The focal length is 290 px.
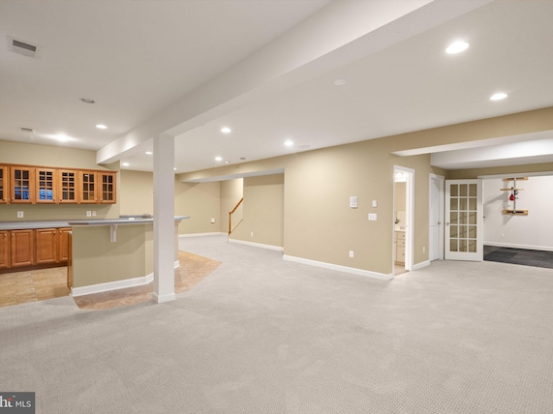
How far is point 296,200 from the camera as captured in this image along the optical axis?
6.88 m

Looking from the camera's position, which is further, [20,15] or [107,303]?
[107,303]

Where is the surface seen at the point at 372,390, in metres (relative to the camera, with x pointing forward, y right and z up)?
(2.11, 0.70, -1.35)

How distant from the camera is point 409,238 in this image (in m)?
5.97

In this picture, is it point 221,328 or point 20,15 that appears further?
point 221,328

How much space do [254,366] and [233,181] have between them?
32.0 feet

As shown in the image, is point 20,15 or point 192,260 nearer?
point 20,15

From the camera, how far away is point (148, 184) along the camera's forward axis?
10776 millimetres

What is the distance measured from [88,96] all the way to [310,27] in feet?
9.54

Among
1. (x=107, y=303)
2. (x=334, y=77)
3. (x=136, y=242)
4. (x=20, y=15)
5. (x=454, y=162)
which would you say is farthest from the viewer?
(x=454, y=162)

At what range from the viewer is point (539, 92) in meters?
3.05

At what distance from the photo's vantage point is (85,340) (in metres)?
2.86

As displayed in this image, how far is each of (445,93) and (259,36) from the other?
217cm

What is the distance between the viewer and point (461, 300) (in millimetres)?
4115

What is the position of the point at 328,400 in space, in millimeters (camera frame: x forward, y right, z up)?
(1997, 363, -1345)

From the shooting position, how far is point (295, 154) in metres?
6.87

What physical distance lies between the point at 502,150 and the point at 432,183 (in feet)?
5.45

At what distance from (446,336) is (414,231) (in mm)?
3331

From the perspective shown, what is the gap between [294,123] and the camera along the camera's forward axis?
173 inches

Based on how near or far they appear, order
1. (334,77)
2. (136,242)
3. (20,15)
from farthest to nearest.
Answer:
(136,242)
(334,77)
(20,15)

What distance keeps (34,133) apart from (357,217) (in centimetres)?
623

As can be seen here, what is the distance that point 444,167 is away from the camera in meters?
7.14

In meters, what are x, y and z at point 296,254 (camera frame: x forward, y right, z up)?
(6.82, 0.48, -1.13)
